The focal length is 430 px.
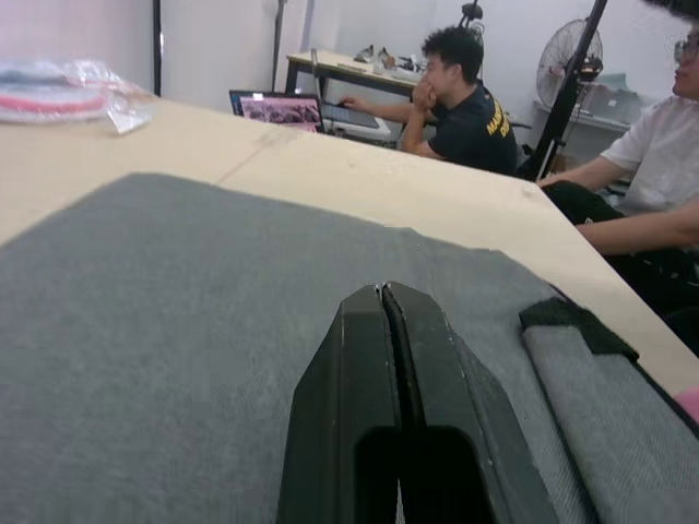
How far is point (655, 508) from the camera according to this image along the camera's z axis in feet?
0.39

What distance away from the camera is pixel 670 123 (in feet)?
3.34

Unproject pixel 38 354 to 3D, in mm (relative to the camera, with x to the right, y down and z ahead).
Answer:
(-97, 29, 135)

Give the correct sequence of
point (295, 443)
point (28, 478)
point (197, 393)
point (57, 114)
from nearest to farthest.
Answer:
point (295, 443)
point (28, 478)
point (197, 393)
point (57, 114)

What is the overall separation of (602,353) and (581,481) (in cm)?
7.2

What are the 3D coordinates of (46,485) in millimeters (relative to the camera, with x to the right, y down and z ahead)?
(-70, 52, 100)

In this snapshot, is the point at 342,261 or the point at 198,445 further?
the point at 342,261

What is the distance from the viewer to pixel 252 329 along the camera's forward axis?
16.0cm

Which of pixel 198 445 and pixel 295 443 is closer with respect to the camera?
pixel 295 443

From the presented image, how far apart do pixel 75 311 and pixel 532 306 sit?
202 mm

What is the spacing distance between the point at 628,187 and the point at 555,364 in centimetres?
116.6

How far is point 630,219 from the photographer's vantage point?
929 mm

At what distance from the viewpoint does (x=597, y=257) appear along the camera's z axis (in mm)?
467

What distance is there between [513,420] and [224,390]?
0.09 metres

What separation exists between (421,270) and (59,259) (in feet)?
0.59

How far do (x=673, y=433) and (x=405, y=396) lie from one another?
140mm

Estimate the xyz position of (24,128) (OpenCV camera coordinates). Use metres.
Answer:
(-0.341, -0.142, 0.453)

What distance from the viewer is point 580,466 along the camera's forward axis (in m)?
0.13

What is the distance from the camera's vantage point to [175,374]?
0.438ft

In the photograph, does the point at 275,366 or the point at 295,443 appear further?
the point at 275,366

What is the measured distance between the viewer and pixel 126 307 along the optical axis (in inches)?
6.38

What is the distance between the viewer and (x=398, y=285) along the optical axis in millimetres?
88

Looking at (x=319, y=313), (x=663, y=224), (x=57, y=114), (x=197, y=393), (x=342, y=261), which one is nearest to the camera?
(x=197, y=393)
